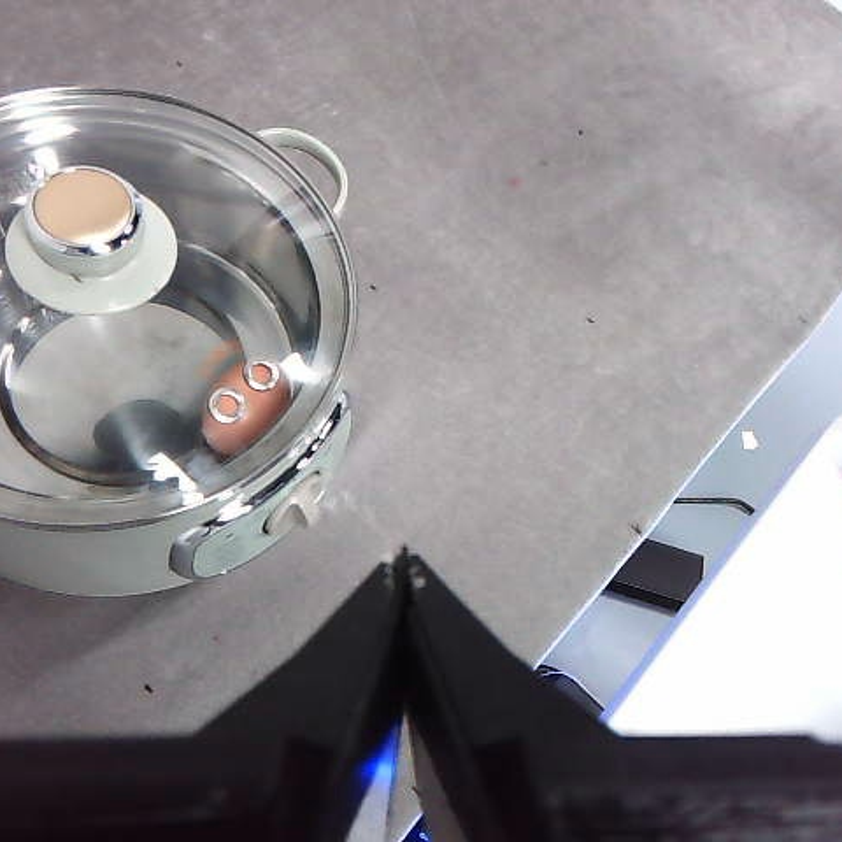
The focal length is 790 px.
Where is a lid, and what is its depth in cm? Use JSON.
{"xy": [95, 290], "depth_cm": 34.3}
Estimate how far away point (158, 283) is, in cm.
35.2
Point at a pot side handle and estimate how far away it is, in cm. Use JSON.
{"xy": [286, 139], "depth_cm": 45.8}
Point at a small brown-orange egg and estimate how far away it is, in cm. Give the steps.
Location: (251, 395)
Endpoints: (208, 440), (278, 369)
Apparent span = √((278 - 208)² + (440 - 369)²) = 100 px
True span ≈ 5.1 cm
Depth = focal length · true span / apparent span = 790 · 5.1 / 100 = 40.3 cm
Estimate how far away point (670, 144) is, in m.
0.697
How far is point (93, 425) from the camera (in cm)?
44.4
